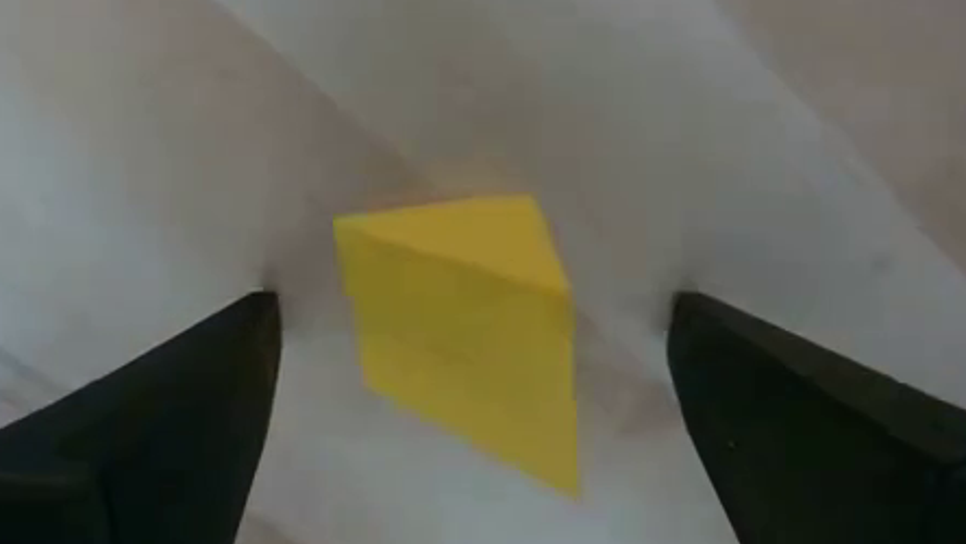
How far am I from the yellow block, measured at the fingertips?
0.5 centimeters
